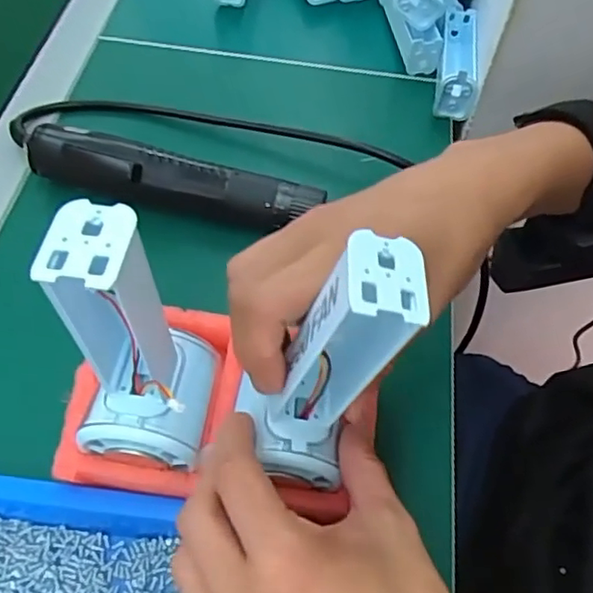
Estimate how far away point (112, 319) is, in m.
0.205
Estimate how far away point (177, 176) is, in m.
0.372
